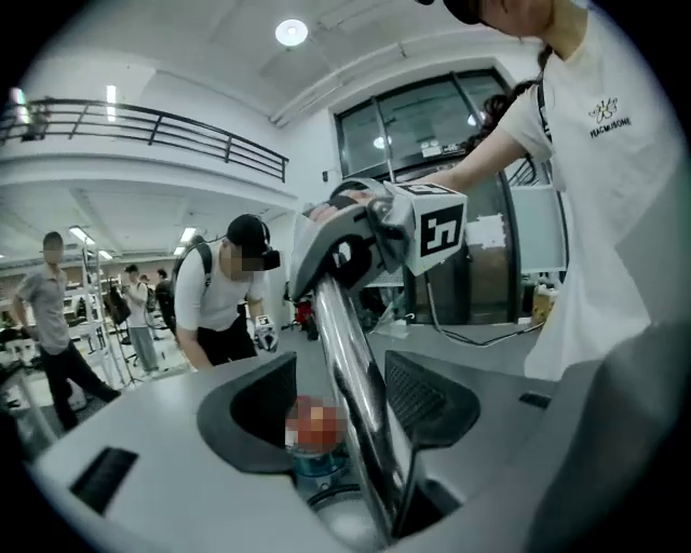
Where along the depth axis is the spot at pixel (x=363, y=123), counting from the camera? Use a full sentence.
The spot at pixel (x=363, y=123) lies at roughly 2.87 meters from the camera.

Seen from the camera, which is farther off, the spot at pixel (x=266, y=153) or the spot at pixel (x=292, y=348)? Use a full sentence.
Comparing how far the spot at pixel (x=266, y=153) and the spot at pixel (x=292, y=348) are from the camera, the farther is the spot at pixel (x=266, y=153).

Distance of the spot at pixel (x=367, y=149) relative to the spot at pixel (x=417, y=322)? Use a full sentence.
The distance of the spot at pixel (x=417, y=322) from the spot at pixel (x=367, y=149) is about 3.58 meters.

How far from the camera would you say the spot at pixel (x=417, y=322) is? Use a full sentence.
Seen from the camera, the spot at pixel (x=417, y=322) lies at a depth of 2.69 meters.

